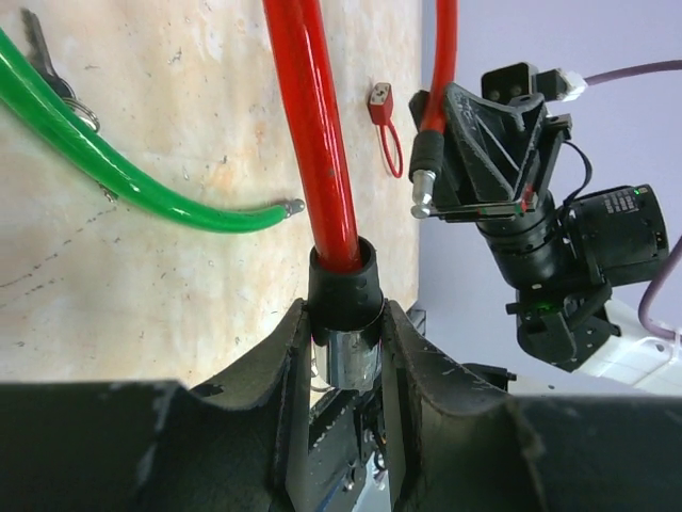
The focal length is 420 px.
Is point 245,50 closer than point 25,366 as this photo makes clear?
No

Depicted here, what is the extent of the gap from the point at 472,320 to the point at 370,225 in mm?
405

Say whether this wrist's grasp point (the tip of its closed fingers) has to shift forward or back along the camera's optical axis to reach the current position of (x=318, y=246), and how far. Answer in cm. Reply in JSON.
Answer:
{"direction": "back", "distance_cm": 3.3}

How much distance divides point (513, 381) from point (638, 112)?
49.7 centimetres

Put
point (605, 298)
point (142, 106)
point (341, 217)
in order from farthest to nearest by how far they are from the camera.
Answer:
point (605, 298) → point (142, 106) → point (341, 217)

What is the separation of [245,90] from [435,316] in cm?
64.4

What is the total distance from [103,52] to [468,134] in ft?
0.585

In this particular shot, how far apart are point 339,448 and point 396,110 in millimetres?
423

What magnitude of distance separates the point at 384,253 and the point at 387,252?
0.018 metres

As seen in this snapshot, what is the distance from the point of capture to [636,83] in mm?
649

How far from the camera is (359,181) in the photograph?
431 mm

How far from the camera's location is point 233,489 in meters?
0.056

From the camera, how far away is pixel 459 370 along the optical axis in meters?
0.086

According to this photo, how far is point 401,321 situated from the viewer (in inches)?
4.77

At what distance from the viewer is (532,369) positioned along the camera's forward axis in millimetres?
750

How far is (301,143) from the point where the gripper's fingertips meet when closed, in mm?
69

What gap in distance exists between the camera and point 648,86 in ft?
2.112

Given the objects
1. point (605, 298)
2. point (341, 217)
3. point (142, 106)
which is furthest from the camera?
point (605, 298)

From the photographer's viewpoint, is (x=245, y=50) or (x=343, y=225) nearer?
(x=343, y=225)

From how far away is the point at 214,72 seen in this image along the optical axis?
0.212m

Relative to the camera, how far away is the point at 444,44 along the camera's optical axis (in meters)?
0.230

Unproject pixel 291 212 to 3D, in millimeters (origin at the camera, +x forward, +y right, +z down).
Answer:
(282, -37, -30)

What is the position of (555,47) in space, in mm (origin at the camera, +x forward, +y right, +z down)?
(682, 346, -346)

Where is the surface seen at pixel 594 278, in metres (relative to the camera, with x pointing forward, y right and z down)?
(0.324, 0.194, 0.017)

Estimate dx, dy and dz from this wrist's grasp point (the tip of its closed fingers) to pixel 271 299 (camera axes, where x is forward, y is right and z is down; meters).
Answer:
(0.124, -0.050, 0.009)

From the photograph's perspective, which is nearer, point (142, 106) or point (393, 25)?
point (142, 106)

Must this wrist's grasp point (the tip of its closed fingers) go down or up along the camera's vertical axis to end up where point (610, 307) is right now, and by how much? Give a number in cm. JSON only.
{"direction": "down", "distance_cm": 2.5}
